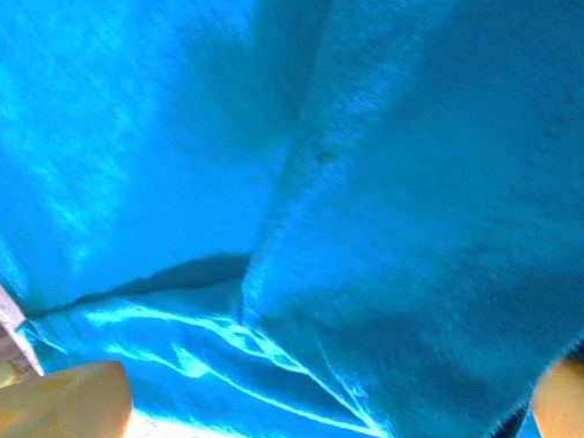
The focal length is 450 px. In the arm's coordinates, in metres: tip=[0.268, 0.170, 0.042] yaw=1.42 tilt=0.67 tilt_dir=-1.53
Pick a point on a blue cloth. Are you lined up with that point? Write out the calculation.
Blue cloth: pixel (337, 183)
Where the gripper would land if lowered vertically: (377, 329)
Offset right in the image ≈ -0.014 m
Offset up in the image ≈ 0.033 m
Image right, in the arm's axes = (cos(yaw), sin(yaw)) = (cos(1.42), sin(1.42)) = (0.150, 0.989)
Image up, in the arm's axes = (-sin(yaw), cos(yaw)) = (-0.989, 0.150)
Move = offset right × image right + offset up × image up = -0.014 × (0.150, 0.989) + 0.033 × (-0.989, 0.150) = (-0.035, -0.009) m
Goal = tip + move = (0.268, 0.170) + (-0.035, -0.009) = (0.233, 0.161) m
Distance to move = √((-0.035)² + (-0.009)²) = 0.036 m
Lined up (within 0.02 m)? 0.036 ≥ 0.02, so no
